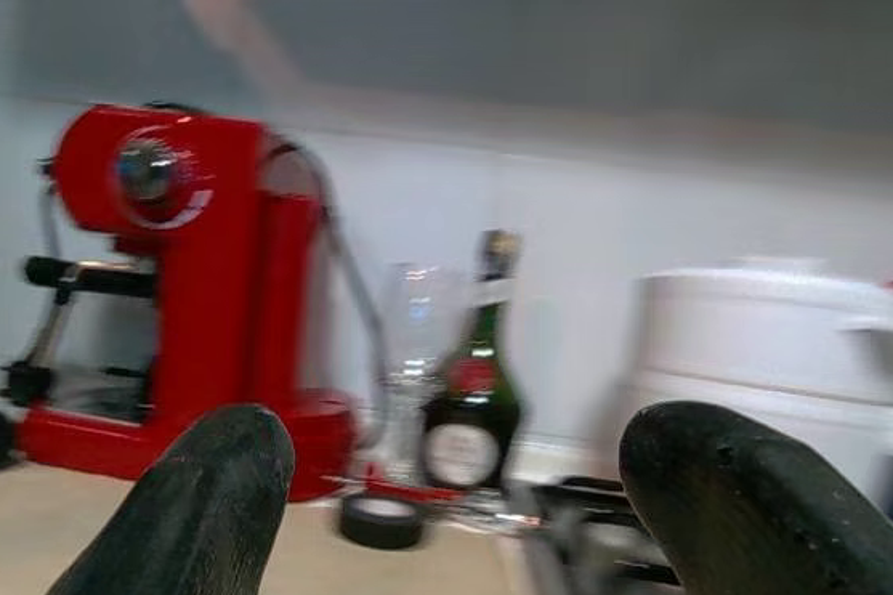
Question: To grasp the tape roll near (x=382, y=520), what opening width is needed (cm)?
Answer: 6.1 cm

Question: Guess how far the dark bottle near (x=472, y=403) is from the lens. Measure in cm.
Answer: 57.7 cm

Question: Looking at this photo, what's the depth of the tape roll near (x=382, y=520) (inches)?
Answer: 17.4 in

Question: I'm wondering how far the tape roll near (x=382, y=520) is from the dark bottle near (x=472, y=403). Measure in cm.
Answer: 17.0 cm

